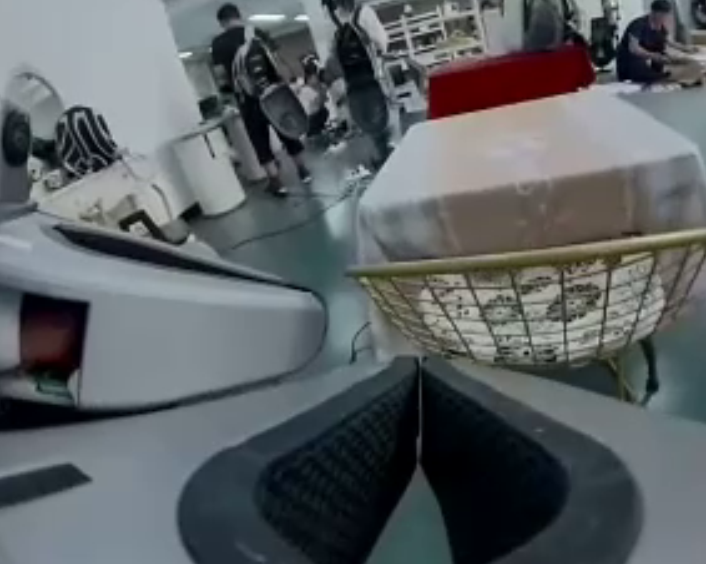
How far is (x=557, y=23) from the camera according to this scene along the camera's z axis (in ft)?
3.903

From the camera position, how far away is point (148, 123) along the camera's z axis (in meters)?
2.791

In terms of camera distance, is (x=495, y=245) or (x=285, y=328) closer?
(x=285, y=328)

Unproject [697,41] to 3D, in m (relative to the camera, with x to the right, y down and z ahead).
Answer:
(3.648, -2.339, 2.395)

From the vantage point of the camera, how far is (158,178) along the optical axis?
2.570 meters

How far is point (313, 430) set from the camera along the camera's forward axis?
7.7 centimetres

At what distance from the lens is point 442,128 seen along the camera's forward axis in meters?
0.993

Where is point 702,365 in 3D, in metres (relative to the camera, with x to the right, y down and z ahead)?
(0.912, 0.294, 0.789)

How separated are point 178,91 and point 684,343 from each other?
4.011 metres

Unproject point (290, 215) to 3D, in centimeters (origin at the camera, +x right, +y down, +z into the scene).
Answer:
(-46.1, -46.6, 273.8)

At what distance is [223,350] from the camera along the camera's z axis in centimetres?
9.6

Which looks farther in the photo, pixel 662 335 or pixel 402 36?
pixel 402 36

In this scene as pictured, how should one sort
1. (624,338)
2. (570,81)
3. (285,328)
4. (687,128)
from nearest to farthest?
(285,328), (624,338), (570,81), (687,128)

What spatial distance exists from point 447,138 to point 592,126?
369 mm

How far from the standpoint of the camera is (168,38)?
3065mm

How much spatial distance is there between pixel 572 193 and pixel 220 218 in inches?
116.25

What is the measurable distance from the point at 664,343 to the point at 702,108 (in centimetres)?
244.2

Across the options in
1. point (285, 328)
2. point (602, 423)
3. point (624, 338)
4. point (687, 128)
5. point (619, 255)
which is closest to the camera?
point (602, 423)

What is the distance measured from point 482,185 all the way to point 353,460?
23.39 inches

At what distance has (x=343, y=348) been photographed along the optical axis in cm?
146.2

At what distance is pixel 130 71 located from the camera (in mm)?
2621

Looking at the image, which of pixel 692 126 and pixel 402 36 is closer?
pixel 692 126

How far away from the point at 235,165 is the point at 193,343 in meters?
3.755
